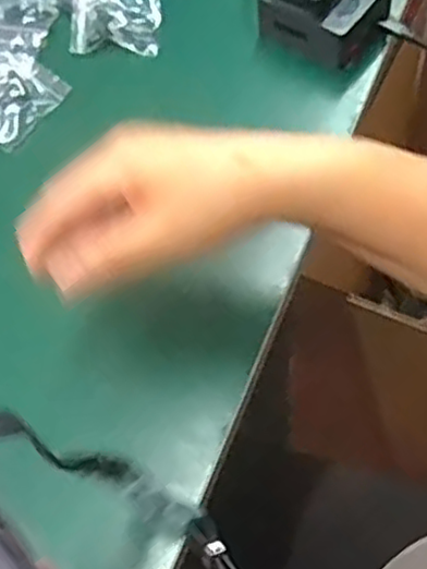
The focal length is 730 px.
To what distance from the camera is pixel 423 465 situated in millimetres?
621

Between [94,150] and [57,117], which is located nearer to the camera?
[94,150]

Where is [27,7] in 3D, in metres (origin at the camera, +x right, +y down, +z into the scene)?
(-0.142, -0.210, 0.613)

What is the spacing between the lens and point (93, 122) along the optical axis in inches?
22.55

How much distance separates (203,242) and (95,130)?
8.93 inches

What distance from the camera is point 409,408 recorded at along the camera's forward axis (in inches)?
24.51

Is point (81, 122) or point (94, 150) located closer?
point (94, 150)

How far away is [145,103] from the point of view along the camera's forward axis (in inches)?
22.96

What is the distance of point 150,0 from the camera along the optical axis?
61.0 centimetres

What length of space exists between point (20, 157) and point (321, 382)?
0.302 m

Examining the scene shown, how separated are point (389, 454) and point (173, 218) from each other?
358 mm

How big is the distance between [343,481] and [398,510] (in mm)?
55

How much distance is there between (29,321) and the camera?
50.0 cm

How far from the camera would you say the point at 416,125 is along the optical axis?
34.81 inches

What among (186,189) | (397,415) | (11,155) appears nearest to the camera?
(186,189)

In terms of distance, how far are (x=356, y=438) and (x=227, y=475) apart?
0.393 ft

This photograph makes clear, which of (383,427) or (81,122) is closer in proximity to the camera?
(81,122)

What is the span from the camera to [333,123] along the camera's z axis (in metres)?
0.558

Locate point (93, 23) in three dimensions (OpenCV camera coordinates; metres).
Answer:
(-0.090, -0.195, 0.600)

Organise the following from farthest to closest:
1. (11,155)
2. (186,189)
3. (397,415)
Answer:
(397,415)
(11,155)
(186,189)

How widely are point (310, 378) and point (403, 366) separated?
3.18 inches

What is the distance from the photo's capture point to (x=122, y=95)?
1.917 feet

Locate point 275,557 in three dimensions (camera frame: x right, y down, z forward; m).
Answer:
(0.054, 0.240, 0.620)
